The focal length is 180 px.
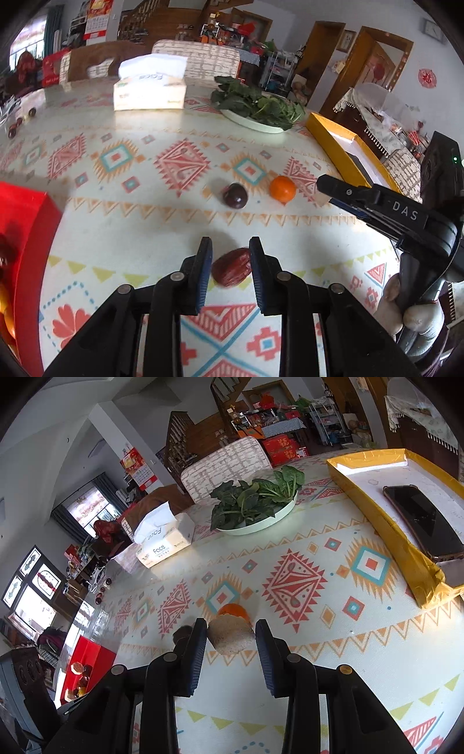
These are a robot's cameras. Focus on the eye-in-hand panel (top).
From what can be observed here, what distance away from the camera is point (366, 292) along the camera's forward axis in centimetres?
16.2

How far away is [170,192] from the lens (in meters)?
0.186

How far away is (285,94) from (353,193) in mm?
3844

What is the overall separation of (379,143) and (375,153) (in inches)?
3.88

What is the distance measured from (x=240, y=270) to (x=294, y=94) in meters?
3.635

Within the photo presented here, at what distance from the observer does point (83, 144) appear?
0.190 metres

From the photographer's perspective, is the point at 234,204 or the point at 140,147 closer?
the point at 234,204

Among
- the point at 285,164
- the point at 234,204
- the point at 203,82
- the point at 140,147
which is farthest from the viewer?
the point at 203,82

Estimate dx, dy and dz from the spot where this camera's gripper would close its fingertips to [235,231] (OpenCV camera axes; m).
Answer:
(0.004, 0.002, 0.048)

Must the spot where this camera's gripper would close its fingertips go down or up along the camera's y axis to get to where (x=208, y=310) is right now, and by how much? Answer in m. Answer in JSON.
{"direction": "down", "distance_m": 0.059}

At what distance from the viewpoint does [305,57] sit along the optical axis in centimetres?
260.6

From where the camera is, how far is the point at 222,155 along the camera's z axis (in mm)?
250

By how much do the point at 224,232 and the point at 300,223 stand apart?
9.9 cm

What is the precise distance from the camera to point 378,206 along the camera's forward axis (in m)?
0.090

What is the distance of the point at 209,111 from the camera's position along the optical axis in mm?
338

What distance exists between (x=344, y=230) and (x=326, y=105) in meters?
2.809

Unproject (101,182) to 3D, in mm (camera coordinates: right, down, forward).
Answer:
(-150, -15, 166)

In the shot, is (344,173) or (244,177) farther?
(344,173)

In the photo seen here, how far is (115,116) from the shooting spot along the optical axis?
9.86 inches

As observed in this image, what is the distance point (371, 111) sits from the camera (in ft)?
3.477

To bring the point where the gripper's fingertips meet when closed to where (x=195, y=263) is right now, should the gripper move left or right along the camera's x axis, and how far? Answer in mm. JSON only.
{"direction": "left", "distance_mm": 18}

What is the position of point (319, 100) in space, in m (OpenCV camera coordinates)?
(1.463, -1.573, 2.395)

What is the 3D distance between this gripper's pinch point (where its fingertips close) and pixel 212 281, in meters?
0.043

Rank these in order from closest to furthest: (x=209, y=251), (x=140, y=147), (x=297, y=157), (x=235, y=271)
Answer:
(x=209, y=251) → (x=235, y=271) → (x=140, y=147) → (x=297, y=157)

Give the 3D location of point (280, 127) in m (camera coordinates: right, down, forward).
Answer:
(0.095, -0.131, 0.317)

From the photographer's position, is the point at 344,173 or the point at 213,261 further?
the point at 344,173

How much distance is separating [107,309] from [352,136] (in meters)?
0.690
